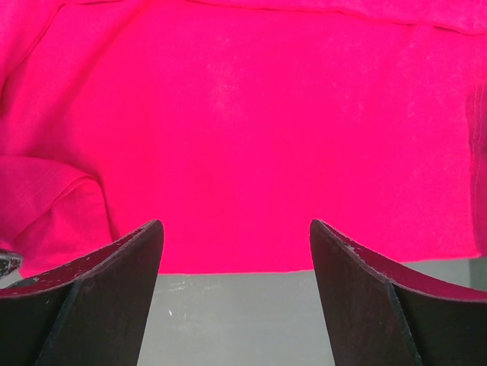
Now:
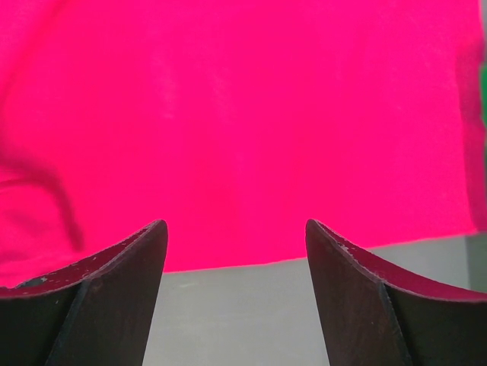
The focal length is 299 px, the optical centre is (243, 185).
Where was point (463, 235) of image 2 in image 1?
[467, 258]
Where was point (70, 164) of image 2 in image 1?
[115, 168]
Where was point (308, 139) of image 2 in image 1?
[330, 161]
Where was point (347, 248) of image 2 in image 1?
on the gripper
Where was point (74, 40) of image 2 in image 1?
[128, 59]
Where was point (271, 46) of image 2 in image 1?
[302, 76]
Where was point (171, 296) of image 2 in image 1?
[195, 296]
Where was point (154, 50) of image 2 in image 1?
[198, 72]
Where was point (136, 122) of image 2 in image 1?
[177, 135]
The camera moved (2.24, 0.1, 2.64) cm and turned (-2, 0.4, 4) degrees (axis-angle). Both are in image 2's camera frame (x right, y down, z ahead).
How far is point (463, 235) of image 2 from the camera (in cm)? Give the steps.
Match in image 1: (467, 258)
Lens distortion: small
Without the rotation = (467, 258) rotated by (2, -0.4, -4) degrees = (466, 231)
Disparity in y = 231 - 235 = -4 px, too small to triangulate
Estimated depth ~ 27.5 cm
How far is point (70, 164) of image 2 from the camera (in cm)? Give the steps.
Match in image 1: (115, 168)
Lens distortion: small
Without the rotation = (115, 168) rotated by (2, -0.4, -4) degrees = (111, 167)
Disparity in x = 111 - 70 = 41 px
Pixels from centre = 111 - 243 = -132 px
Depth = (focal length * move right - pixels from centre * move ahead) / disparity = (299 * 2.24 - (-132) * 2.64) / 41 = (669.76 - (-348.48)) / 41 = 1018.24 / 41 = 24.8 cm
